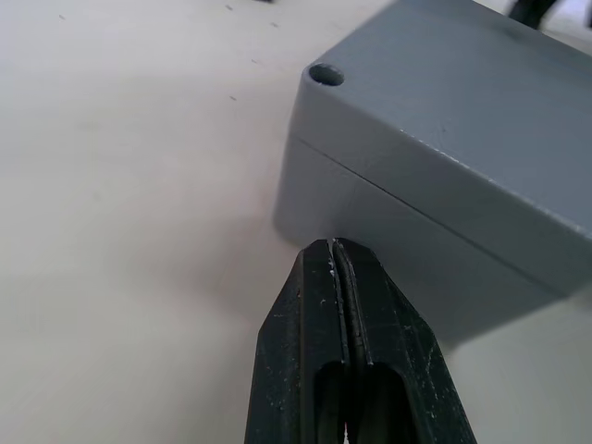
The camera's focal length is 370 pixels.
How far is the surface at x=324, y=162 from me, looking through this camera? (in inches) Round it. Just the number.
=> 3
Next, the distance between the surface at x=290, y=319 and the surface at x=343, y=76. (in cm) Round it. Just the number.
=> 5
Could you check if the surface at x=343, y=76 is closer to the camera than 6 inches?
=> yes
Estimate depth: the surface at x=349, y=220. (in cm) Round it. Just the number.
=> 9
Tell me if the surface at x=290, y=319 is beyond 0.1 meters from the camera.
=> no
